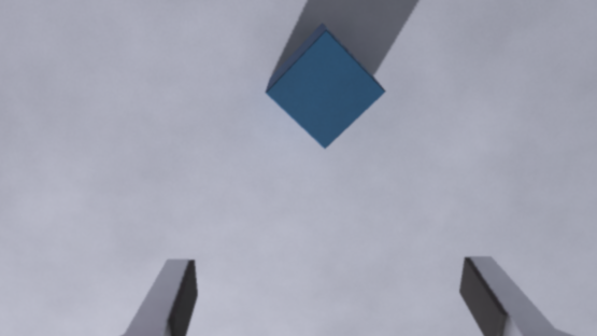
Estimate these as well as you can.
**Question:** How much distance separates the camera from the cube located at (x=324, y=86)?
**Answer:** 8.0 inches

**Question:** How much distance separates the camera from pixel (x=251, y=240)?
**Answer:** 10.8 inches

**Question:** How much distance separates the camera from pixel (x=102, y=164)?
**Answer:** 10.1 inches

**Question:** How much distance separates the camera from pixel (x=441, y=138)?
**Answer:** 9.8 inches

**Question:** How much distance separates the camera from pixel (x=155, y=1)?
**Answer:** 8.9 inches

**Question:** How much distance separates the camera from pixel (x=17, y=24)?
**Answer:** 9.0 inches

